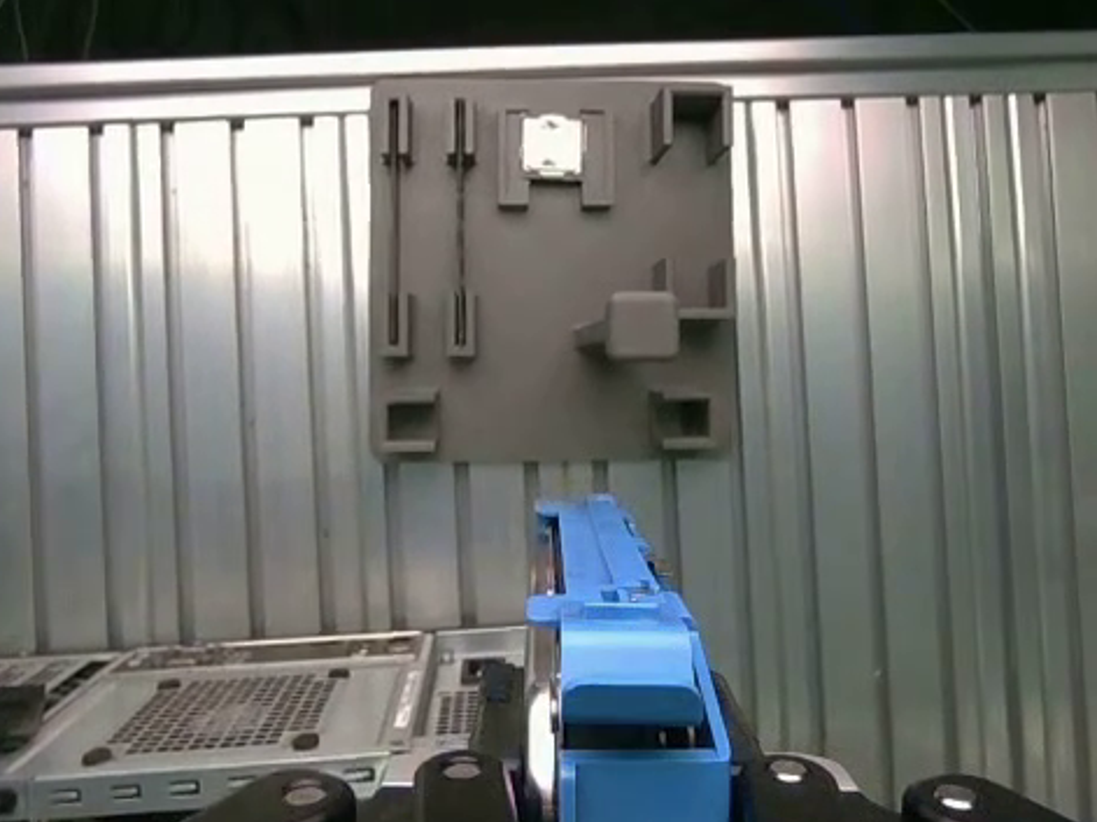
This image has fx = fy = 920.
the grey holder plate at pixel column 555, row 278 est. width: 0.202 m
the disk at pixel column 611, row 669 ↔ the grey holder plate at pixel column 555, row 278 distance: 0.415 m
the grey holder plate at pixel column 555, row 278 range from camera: 0.526 m
